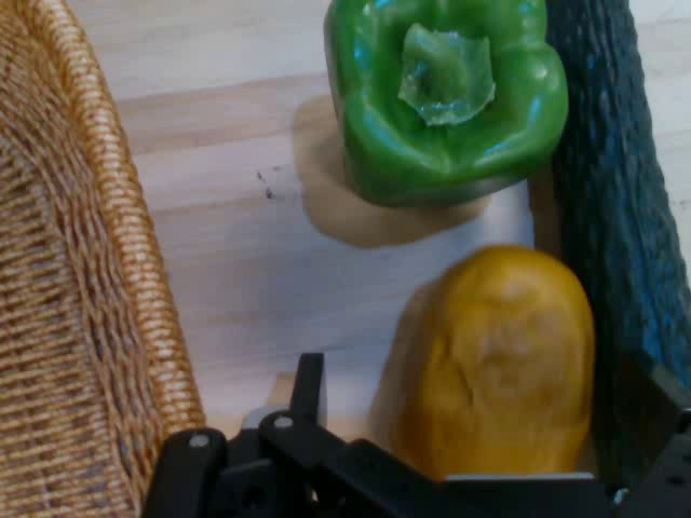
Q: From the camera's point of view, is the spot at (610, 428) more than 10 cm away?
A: Yes.
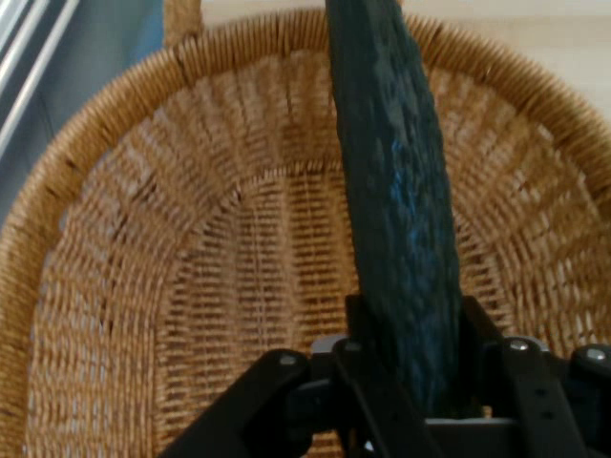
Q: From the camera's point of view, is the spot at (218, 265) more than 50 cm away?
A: No.
